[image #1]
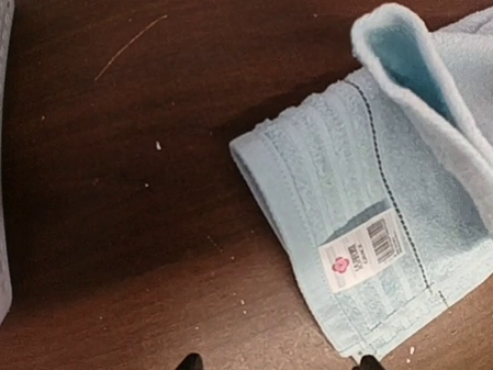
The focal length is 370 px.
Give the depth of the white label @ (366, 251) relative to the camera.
About 187 mm.

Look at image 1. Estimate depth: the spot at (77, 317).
About 183 mm.

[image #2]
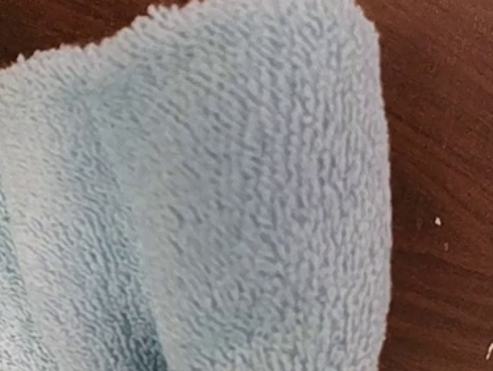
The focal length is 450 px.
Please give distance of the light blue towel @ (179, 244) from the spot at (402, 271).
About 80 mm.

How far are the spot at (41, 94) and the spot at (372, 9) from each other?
About 95 mm.

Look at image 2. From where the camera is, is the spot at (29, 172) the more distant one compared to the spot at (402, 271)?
No.

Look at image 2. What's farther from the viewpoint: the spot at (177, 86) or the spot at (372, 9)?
The spot at (372, 9).

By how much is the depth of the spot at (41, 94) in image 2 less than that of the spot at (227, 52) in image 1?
116 mm.

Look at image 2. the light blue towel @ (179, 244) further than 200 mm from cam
No.

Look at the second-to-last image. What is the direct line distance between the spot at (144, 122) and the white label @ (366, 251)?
About 138 mm.

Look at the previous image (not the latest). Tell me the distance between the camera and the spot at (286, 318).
About 193 mm.

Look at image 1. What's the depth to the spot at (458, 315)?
About 202 mm.

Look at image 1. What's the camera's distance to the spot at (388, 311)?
About 193 mm.

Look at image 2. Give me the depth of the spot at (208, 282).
About 64 mm.

